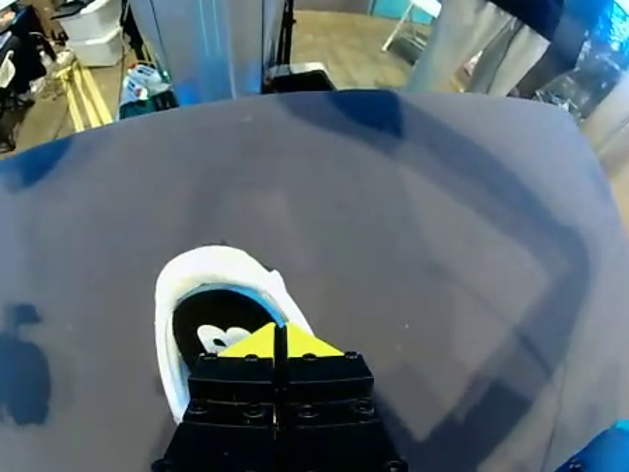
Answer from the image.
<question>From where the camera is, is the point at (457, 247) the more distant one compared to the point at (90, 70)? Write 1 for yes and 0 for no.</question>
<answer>0</answer>
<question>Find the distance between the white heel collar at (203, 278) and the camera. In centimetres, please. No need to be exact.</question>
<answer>About 12 cm.</answer>
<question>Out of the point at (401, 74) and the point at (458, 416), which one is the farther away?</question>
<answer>The point at (401, 74).</answer>
